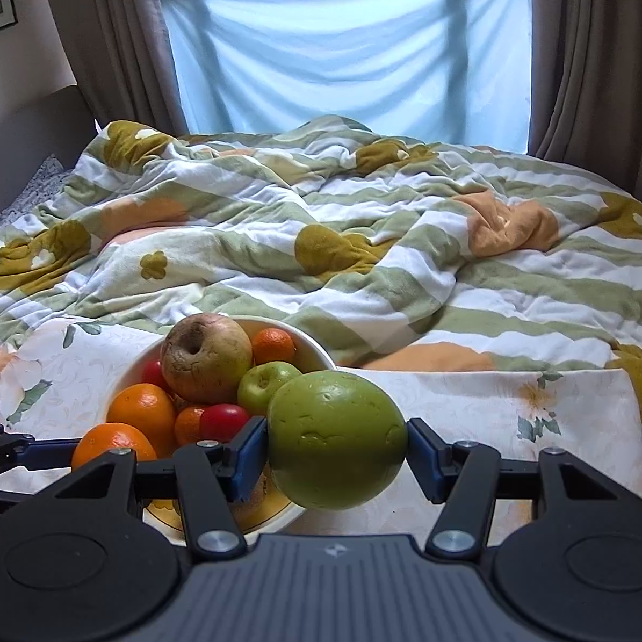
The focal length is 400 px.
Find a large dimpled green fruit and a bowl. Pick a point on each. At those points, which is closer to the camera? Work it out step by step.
Large dimpled green fruit: at (336, 432), depth ≈ 11.7 cm
Bowl: at (270, 515), depth ≈ 23.0 cm
Compare the depths: 11.7 < 23.0
Closer: large dimpled green fruit
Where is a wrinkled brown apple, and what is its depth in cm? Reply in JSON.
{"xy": [204, 350], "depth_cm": 27.4}
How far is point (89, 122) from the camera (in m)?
1.302
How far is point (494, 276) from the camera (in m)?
0.678
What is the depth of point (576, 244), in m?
0.684
